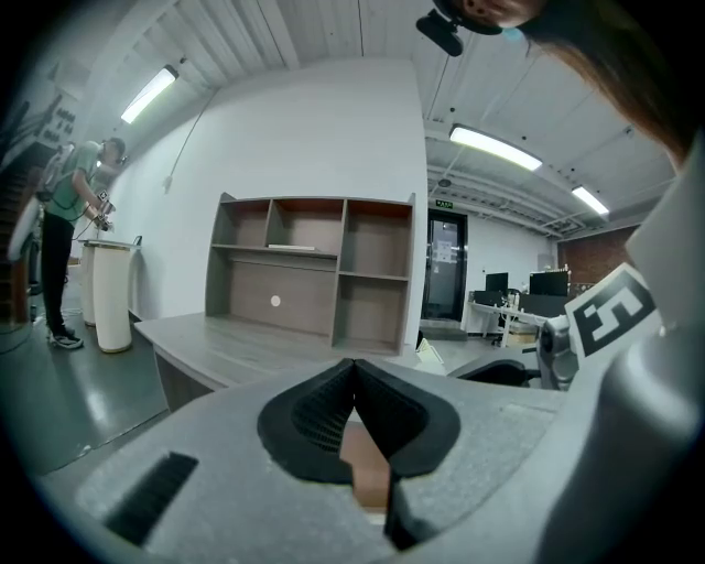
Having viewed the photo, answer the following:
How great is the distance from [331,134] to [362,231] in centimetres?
58.4

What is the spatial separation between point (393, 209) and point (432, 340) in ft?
9.80

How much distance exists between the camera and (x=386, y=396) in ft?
0.24

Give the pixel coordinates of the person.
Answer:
(68, 214)

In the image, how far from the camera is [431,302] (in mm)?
3327

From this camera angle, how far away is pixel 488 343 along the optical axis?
2.74 metres

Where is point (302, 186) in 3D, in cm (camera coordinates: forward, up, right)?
(72.2, 44.1, -24.1)

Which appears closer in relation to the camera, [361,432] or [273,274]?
[361,432]

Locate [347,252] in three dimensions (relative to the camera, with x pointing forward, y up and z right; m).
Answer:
(0.695, 0.109, -0.022)

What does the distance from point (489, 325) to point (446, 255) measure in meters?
1.88

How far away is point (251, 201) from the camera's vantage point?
0.61m

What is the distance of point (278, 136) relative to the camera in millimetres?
739

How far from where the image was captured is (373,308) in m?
0.69

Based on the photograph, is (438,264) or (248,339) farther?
(438,264)

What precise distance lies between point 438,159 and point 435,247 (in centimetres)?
179.0

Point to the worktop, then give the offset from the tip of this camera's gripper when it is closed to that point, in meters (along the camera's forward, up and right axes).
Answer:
(220,335), offset (0.372, -0.148, -0.474)

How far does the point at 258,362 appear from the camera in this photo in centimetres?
38.2

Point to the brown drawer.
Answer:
[368, 472]

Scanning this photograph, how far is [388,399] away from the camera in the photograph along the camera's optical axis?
72 millimetres

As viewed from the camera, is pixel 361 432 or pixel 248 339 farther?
pixel 248 339
